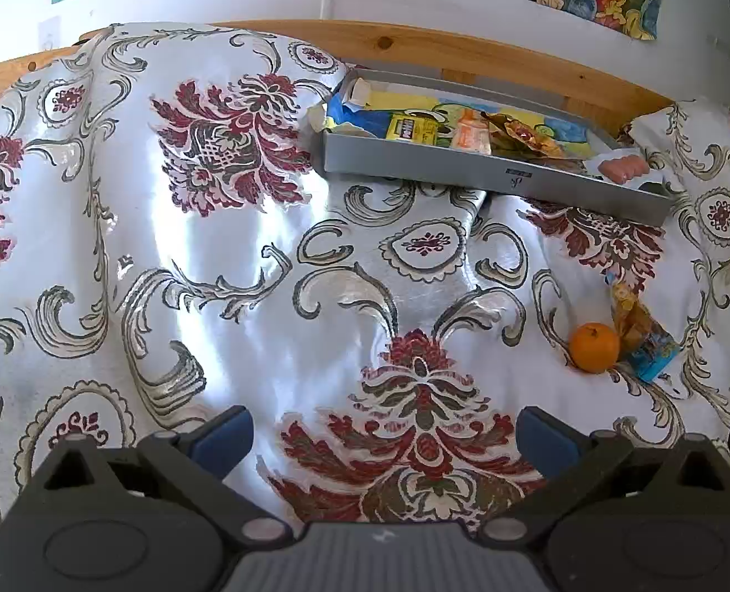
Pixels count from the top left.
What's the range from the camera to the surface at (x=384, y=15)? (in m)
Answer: 0.510 m
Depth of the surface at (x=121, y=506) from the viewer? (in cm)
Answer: 5.8 cm
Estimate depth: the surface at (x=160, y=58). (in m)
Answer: 0.323 m
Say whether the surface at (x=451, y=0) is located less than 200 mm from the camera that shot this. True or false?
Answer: false
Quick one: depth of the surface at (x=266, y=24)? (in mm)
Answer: 463 mm
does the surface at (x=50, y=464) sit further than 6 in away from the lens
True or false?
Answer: false
